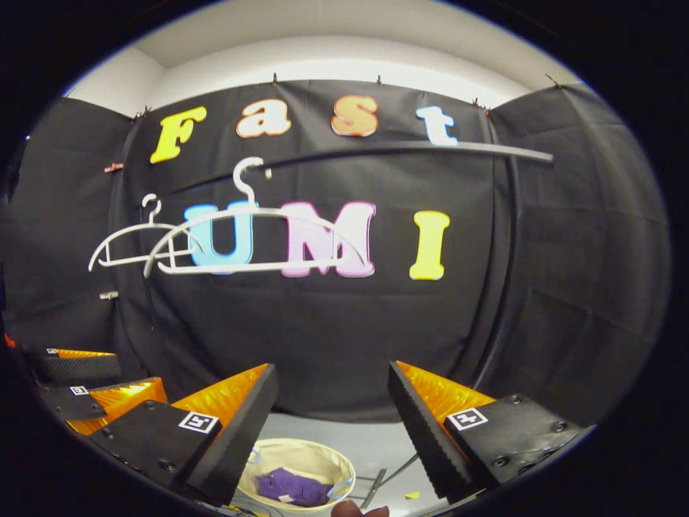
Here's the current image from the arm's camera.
**Question:** Please report the distance between the lens and point (x=383, y=233).
A) 848 mm B) 556 mm
**Answer:** A

**Question:** For this image, determine the depth of point (x=418, y=307).
A) 603 mm B) 891 mm
**Answer:** B

**Question:** How far off is point (x=302, y=434) from point (x=144, y=204)?
A) 4280 mm B) 2287 mm C) 1222 mm D) 8010 mm
**Answer:** C

**Question:** Point (x=169, y=347) is less than 550 mm from camera, true?
A) No B) Yes
**Answer:** A

**Question:** Check whether the distance from the camera to point (x=144, y=204) is below 230 mm.
A) Yes B) No
**Answer:** B

**Question:** How far is point (x=302, y=434) from me, looking through this camera?
A) 788 mm B) 1368 mm
**Answer:** A

**Question:** What's the z-distance of point (x=514, y=264) from the camera?
A) 433 mm B) 792 mm C) 1451 mm
**Answer:** B

**Question:** Distance, point (x=169, y=347) to point (x=209, y=358)?
A) 1665 mm B) 216 mm C) 843 mm D) 427 mm
**Answer:** B

